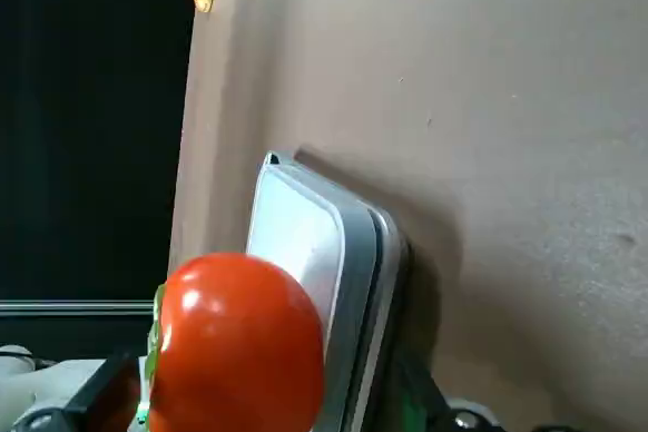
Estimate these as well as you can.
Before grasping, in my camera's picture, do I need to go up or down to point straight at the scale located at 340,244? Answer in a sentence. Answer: From the wrist cam's viewpoint, getting the tool on the scale located at 340,244 means going up.
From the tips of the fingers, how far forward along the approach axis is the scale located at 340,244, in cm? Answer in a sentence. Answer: Projected onto the approach axis, the distance from the fingertips to the scale located at 340,244 comes to 1.9cm.
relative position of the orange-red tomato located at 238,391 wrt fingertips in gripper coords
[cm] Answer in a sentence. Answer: My fingers reach the orange-red tomato located at 238,391 once I move 0.9cm left, 0.4cm down and 1.9cm back.
